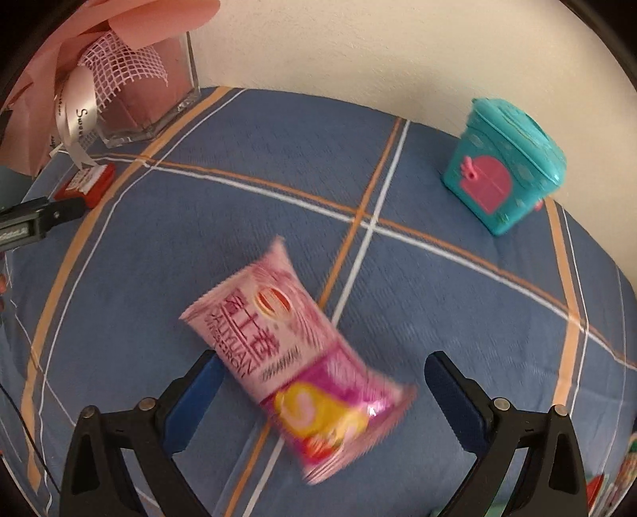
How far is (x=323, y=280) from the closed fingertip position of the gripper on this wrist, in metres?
0.037

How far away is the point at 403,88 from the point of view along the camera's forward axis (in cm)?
18.4

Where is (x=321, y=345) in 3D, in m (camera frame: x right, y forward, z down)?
(0.000, 0.091, 0.025)

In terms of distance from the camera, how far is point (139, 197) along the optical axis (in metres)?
0.153

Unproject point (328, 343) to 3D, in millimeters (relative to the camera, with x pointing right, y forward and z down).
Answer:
(2, 92, 24)

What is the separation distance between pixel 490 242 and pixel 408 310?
9.5cm

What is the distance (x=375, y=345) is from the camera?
122mm

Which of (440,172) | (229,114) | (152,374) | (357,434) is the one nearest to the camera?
(357,434)

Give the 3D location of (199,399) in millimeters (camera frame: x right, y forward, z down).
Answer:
(-48, 79, 46)

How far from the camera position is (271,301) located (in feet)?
0.322

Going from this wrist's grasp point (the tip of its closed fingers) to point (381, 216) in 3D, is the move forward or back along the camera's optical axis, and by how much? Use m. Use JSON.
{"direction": "forward", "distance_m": 0.023}

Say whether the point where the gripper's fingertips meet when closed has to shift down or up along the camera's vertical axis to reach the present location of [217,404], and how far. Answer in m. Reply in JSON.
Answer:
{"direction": "down", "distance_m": 0.028}

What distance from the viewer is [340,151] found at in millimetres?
177

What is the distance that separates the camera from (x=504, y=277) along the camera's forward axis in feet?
0.468

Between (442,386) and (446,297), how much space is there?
2.49 inches

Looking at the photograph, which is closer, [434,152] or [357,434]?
[357,434]

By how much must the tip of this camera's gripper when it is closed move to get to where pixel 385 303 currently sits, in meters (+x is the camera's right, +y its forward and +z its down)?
(0.034, 0.002, -0.024)

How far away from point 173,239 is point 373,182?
0.473 feet

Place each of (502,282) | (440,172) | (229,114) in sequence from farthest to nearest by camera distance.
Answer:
1. (229,114)
2. (440,172)
3. (502,282)

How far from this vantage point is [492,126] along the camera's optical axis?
103 millimetres

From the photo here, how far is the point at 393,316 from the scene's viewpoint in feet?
0.421

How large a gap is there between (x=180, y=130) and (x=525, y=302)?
1.161 feet

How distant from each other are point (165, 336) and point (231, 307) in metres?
0.060

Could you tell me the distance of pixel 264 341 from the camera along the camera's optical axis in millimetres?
91

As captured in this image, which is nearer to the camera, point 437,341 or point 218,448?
point 218,448

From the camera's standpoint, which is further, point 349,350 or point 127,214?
point 127,214

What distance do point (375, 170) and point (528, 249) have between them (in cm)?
15.1
